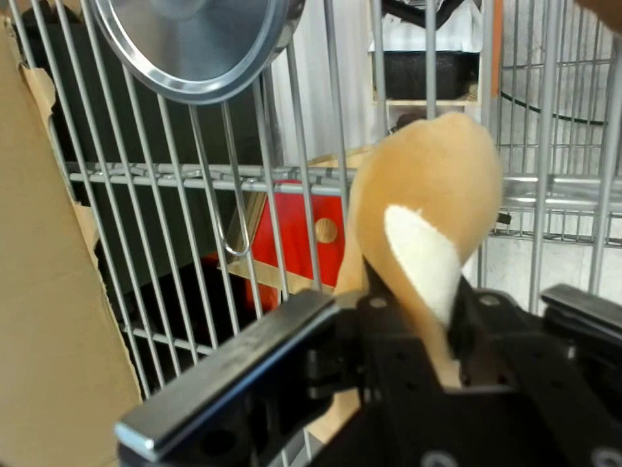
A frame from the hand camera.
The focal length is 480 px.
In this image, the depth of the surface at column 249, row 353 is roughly 112 millimeters.
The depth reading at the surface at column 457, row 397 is 93 millimeters.
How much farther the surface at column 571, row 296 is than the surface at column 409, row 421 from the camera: 51 millimeters.
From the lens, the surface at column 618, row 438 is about 72 millimeters away.
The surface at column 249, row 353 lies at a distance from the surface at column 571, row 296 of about 88 millimeters.
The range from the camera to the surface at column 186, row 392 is 95 millimeters.
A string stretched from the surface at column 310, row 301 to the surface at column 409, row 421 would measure 59 millimeters.
